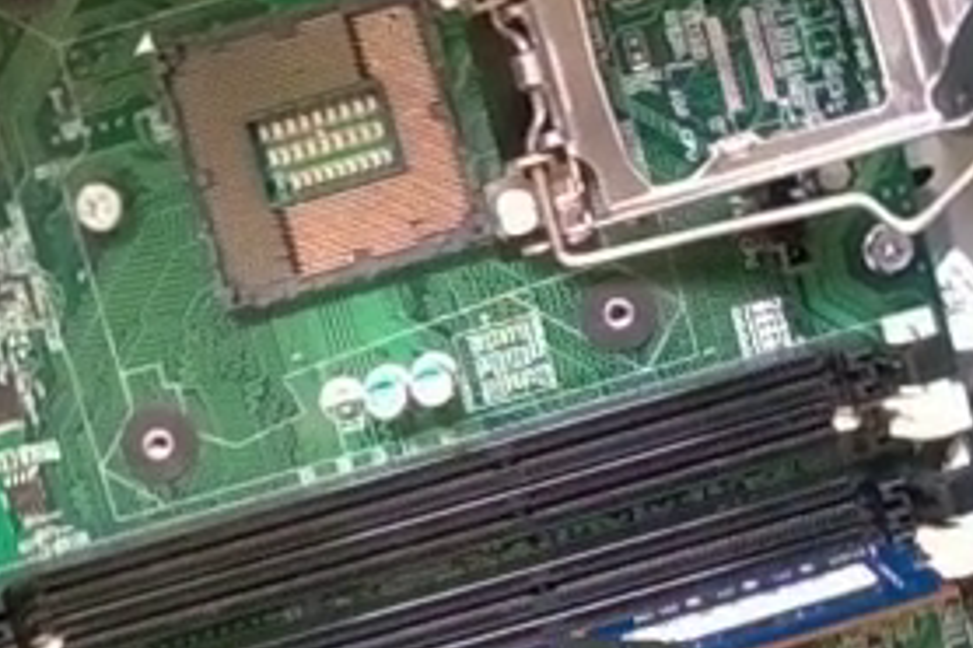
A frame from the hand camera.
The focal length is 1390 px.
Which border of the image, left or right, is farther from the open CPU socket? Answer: right
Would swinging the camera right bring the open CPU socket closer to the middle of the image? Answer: no
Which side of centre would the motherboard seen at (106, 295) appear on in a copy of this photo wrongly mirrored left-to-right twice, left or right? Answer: left
